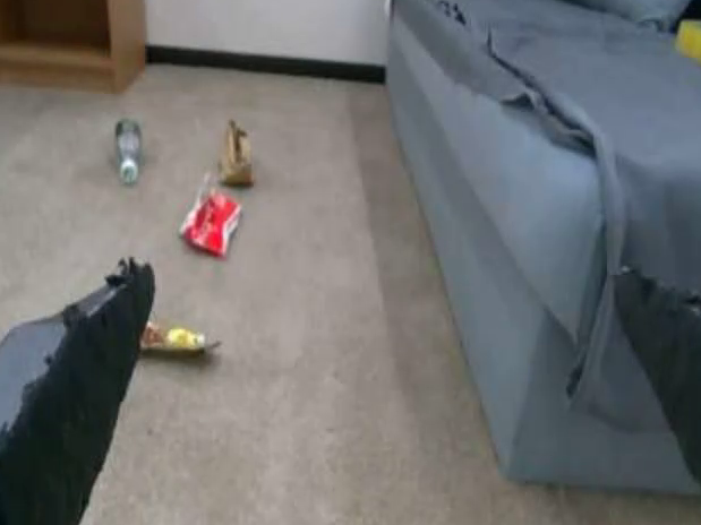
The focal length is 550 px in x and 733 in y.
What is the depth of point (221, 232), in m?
0.999
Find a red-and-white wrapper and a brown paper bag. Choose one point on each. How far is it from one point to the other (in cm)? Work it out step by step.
Red-and-white wrapper: pixel (211, 221), depth ≈ 102.3 cm
Brown paper bag: pixel (236, 155), depth ≈ 121.6 cm
Difference across the image ≈ 12.6 cm
Depth difference = 121.6 - 102.3 = 19.3 cm
Distance = √(difference across the image² + depth difference²) = √(12.6² + 19.3²) = 23.0 cm
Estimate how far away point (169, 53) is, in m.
1.878
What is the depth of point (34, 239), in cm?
96.0
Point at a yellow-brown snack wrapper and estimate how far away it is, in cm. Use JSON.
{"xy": [173, 337], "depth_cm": 76.1}
